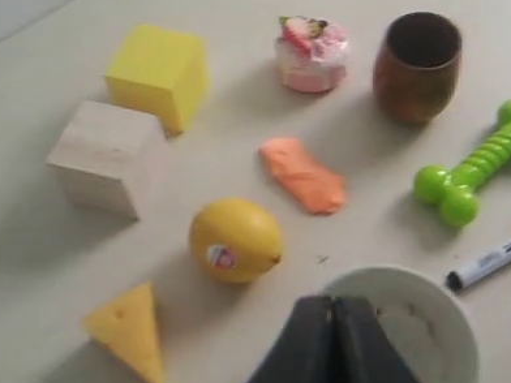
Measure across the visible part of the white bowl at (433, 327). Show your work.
Actual size ≈ 10.3 cm
Edge pixels: (361, 268), (477, 381)
Size in pixels = √((477 - 361)² + (381 - 268)²) = 162 px
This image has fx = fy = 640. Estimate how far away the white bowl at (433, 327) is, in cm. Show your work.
Distance from the camera = focal length × actual size / size in pixels = 640 × 10.3 / 162 = 40.7 cm
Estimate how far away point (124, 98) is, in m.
0.540
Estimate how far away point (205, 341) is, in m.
0.464
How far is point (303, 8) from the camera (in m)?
0.647
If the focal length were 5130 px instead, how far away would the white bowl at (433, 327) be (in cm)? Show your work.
Distance from the camera = focal length × actual size / size in pixels = 5130 × 10.3 / 162 = 326.2 cm
